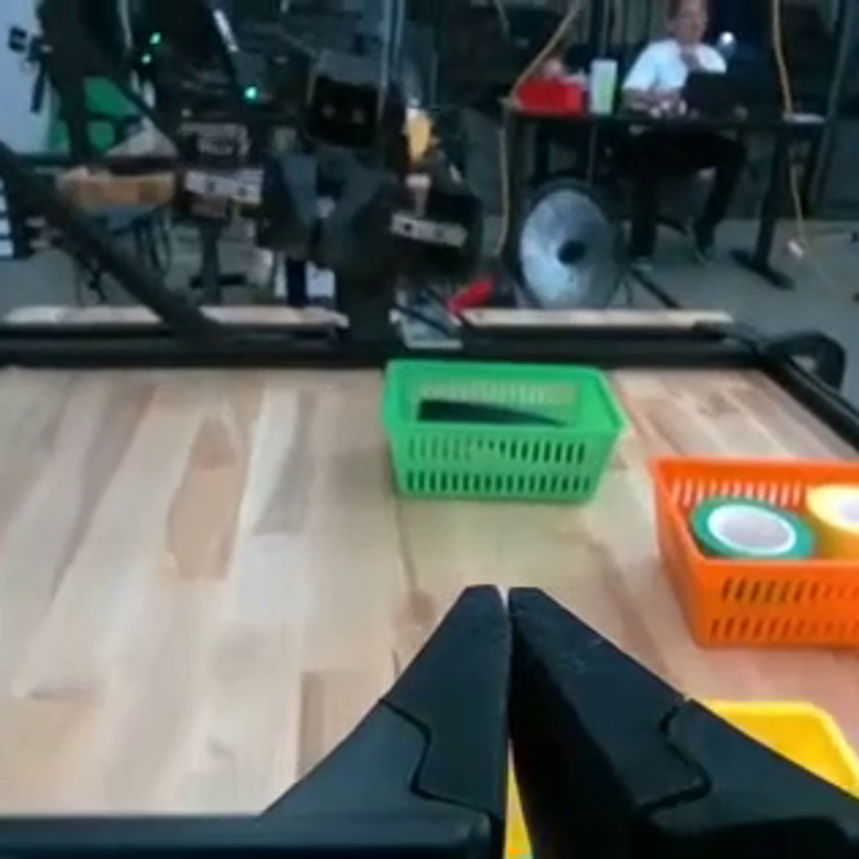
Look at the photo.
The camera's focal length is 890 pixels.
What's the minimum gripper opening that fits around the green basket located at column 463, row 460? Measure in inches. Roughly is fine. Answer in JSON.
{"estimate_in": 6}
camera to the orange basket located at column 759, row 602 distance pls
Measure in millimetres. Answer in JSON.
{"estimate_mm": 423}
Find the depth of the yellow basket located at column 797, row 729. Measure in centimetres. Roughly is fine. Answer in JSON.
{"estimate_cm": 31}
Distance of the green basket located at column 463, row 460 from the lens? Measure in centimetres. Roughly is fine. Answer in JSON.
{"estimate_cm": 55}
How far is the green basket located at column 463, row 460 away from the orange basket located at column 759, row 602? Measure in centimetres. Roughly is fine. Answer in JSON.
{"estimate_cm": 20}
